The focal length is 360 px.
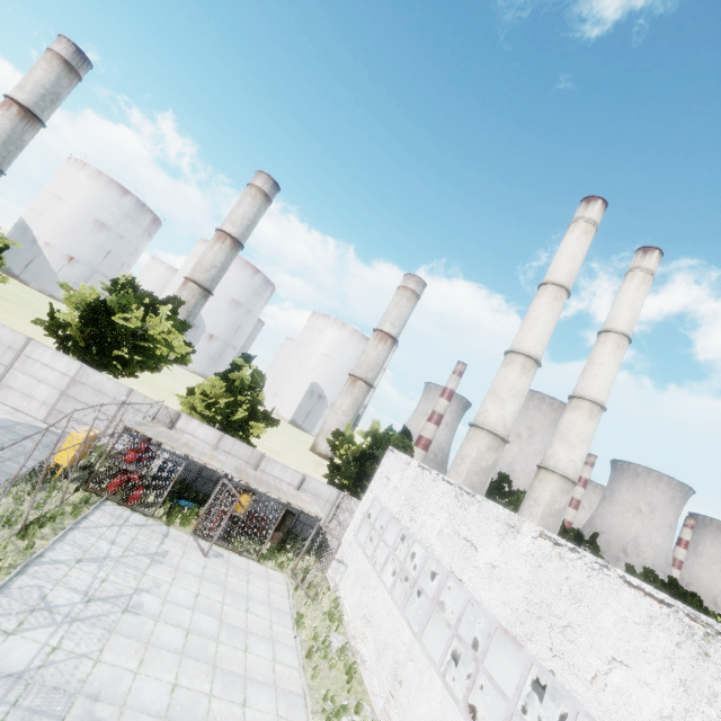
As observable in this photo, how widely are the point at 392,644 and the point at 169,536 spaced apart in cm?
1023

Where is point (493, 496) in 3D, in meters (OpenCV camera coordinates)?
(10.96, 11.14, 29.59)

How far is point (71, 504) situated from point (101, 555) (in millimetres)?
3349

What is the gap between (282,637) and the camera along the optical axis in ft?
43.7

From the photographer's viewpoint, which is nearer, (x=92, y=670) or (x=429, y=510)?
(x=92, y=670)

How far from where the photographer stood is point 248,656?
11562 millimetres

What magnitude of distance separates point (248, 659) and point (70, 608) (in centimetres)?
537

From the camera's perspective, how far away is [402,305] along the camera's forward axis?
74.9m

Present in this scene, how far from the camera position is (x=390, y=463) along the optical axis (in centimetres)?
2069

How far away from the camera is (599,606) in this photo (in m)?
8.12

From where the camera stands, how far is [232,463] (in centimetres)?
2002

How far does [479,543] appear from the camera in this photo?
12047mm

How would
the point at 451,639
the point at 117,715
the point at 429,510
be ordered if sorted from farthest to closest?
the point at 429,510 > the point at 451,639 > the point at 117,715

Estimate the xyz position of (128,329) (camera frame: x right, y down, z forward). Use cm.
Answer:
(-1535, -205, 2391)

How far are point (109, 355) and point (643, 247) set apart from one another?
42.2 m

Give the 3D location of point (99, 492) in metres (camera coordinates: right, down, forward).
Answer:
(-11.49, 5.83, 15.88)

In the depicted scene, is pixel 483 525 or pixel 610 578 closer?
pixel 610 578

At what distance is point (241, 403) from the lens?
24.1 meters

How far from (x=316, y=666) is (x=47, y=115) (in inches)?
3538

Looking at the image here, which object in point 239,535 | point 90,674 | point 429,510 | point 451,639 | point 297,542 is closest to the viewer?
point 90,674

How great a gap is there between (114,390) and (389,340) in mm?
56877

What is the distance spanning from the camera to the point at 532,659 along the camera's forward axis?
8.80 m

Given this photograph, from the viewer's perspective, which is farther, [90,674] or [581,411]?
[581,411]
